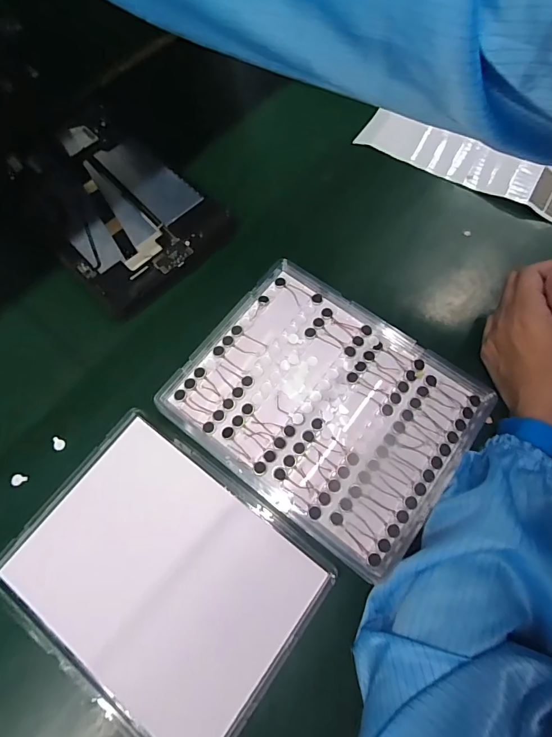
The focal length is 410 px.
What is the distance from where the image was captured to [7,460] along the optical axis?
0.36 meters

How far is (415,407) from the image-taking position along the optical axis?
32.6cm

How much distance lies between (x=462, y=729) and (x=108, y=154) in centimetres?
56.3

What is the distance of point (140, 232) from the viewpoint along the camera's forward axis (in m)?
0.42

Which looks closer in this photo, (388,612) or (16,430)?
(388,612)

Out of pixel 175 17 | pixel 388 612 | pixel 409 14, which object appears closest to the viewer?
pixel 409 14

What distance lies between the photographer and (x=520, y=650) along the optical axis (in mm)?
252

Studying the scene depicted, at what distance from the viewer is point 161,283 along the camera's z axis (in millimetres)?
398

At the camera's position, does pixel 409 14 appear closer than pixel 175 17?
Yes

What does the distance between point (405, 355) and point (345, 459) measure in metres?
0.10

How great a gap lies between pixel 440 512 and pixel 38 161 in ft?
1.70

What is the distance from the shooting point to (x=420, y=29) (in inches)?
7.76

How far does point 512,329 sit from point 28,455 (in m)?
0.42

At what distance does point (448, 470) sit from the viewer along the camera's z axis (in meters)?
0.31

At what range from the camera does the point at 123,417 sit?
1.174ft

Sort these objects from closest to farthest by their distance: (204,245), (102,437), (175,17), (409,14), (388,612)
(409,14) → (175,17) → (388,612) → (102,437) → (204,245)

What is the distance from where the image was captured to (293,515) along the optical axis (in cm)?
30.3

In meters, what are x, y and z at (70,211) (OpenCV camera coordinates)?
(-0.215, -0.164, 0.434)

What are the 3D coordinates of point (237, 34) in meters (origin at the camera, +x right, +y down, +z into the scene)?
(-0.023, -0.198, 0.246)

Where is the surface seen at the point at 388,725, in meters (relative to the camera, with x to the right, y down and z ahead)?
(0.064, 0.202, 0.235)

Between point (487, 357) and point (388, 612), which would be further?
point (487, 357)

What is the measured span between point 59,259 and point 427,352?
0.36 metres

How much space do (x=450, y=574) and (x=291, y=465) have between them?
4.92 inches
